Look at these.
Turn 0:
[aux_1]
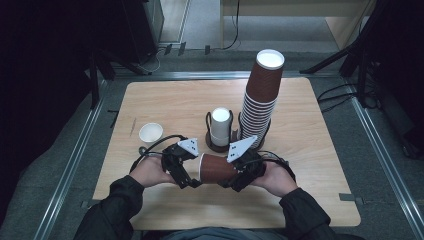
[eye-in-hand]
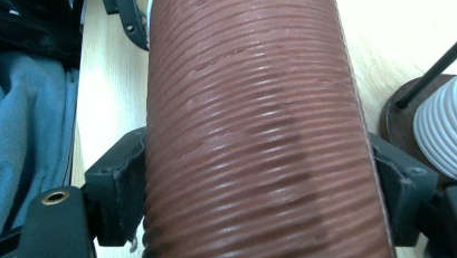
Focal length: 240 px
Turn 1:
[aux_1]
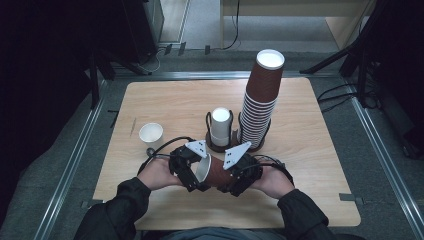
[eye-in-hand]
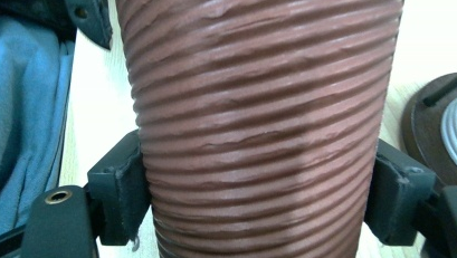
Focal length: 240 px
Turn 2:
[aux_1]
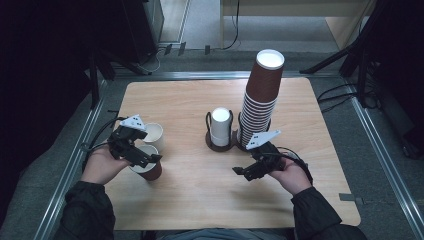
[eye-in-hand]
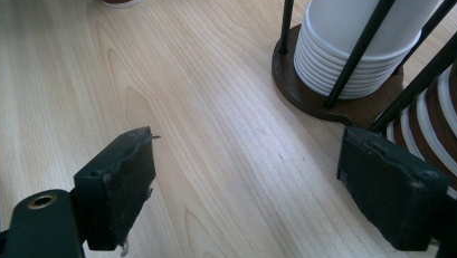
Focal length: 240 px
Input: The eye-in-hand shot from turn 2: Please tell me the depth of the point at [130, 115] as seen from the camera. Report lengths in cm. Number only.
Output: 21.1
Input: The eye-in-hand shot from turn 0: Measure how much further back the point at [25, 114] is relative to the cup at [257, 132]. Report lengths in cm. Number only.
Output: 12.8
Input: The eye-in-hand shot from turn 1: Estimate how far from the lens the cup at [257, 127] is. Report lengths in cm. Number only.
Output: 4.9
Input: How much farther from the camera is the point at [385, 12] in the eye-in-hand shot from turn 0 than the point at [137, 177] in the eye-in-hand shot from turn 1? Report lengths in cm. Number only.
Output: 17.1
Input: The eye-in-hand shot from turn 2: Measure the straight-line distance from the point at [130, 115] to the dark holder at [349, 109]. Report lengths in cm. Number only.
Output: 18.0
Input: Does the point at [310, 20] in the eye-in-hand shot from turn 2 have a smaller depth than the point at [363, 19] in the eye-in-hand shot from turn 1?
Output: nope
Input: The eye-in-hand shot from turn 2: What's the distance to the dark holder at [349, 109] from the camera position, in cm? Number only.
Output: 18.6
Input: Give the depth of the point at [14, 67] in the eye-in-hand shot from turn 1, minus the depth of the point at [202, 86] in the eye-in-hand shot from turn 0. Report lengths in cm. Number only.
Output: 11.1
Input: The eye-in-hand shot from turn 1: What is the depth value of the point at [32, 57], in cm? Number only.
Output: 19.4
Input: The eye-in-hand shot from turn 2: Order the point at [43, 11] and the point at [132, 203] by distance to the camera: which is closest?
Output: point at [132, 203]
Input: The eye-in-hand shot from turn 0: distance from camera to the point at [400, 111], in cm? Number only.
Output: 18.4
